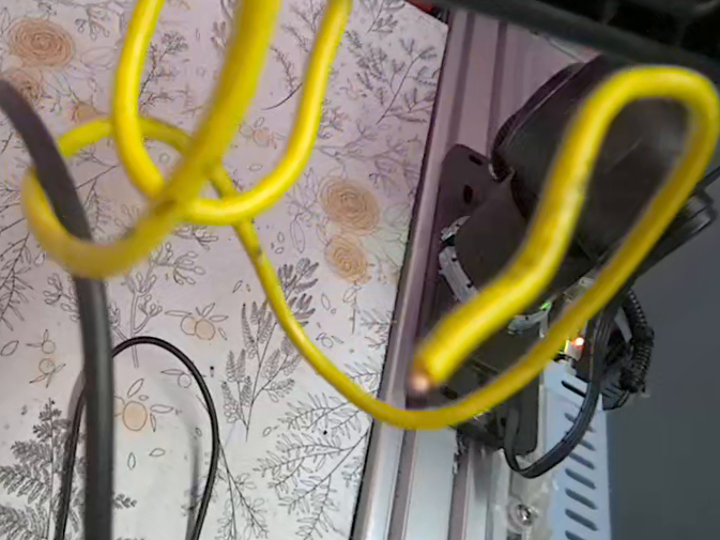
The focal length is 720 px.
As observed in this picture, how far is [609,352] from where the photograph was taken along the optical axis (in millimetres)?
464

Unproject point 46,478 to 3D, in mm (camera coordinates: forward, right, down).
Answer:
(265, -125, 79)

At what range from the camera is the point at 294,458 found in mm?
330

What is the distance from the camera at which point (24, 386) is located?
0.279 metres

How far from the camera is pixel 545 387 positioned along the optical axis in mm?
431

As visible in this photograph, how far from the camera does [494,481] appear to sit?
37.9 cm

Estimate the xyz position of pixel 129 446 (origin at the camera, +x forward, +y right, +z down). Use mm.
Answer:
(291, -99, 71)

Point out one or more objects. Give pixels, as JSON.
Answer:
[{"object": "black cable", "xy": [101, 380]}, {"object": "lifted yellow cable", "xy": [192, 46]}]

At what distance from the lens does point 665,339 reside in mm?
511

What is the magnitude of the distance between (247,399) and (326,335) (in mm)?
62

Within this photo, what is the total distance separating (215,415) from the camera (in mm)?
317

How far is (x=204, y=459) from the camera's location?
30.6 cm
